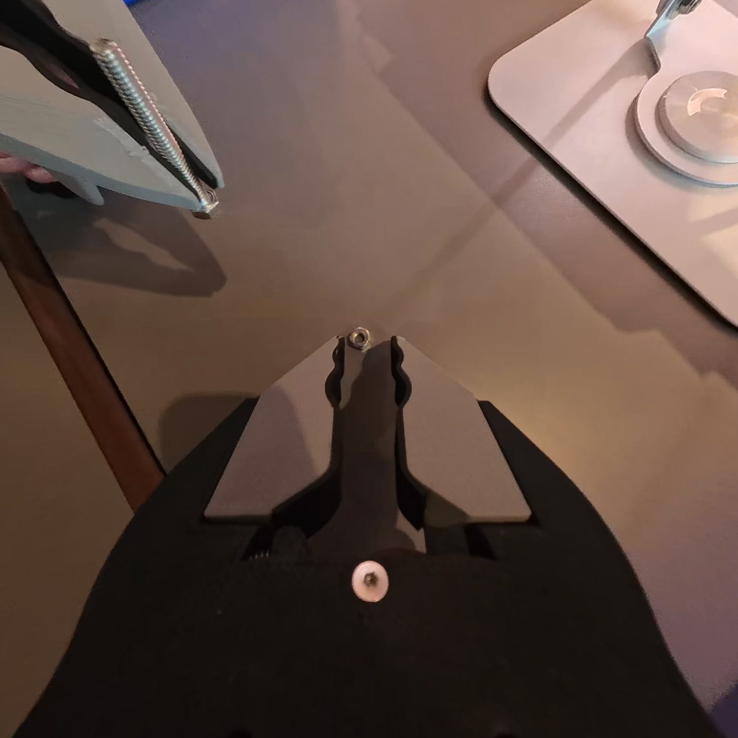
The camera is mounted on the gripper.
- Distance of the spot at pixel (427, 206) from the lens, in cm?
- Roughly 17.8cm from the viewpoint.
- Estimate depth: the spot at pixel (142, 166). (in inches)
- Looks like 3.4in.
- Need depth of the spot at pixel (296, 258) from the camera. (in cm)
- Around 17.2cm.
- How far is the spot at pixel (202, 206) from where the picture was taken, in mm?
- Around 97mm.
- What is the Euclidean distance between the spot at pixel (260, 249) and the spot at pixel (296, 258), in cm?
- roughly 2.1cm
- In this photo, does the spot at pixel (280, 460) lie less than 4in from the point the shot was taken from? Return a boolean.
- True
